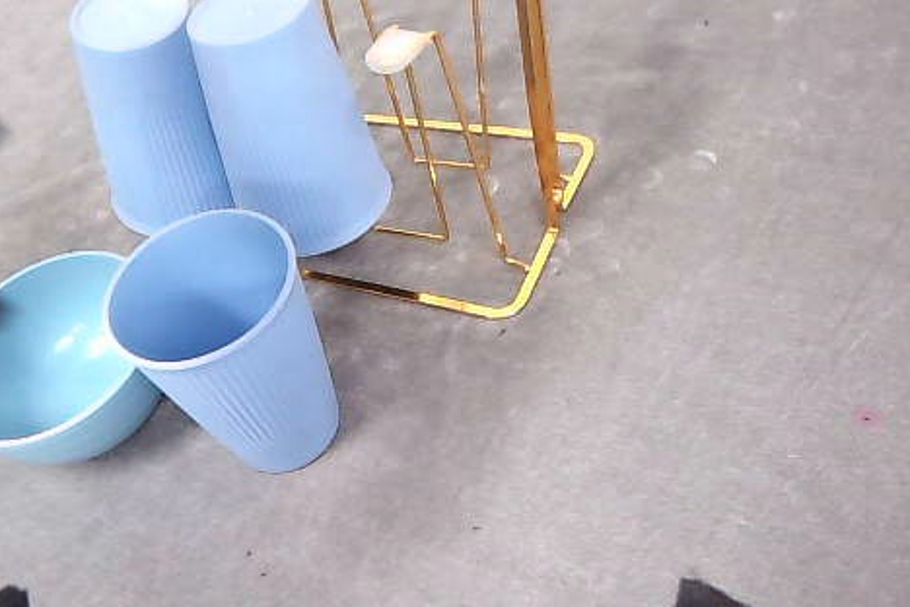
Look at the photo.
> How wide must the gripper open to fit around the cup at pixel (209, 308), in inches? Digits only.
3
